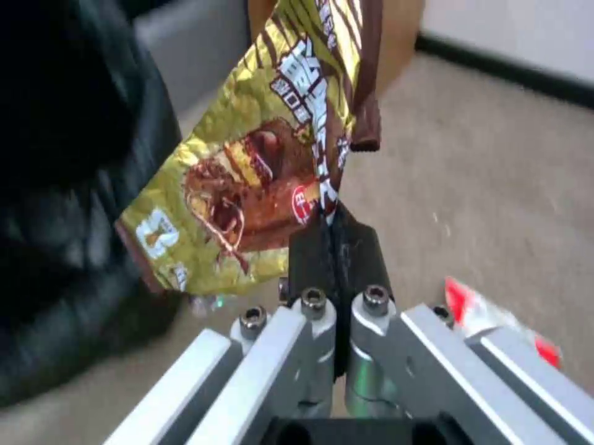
Give me the difference in range between the spot at column 586, row 368 and the spot at column 305, row 253, the first being farther.
A. 17.6 cm B. 31.5 cm
B.
Give the depth of the spot at column 442, row 90 relative to the camera.
A. 128.3 cm B. 81.9 cm
B.
Tell me the distance between the spot at column 555, row 172 and the spot at column 586, row 368.
A. 18.3 cm B. 34.9 cm
B.
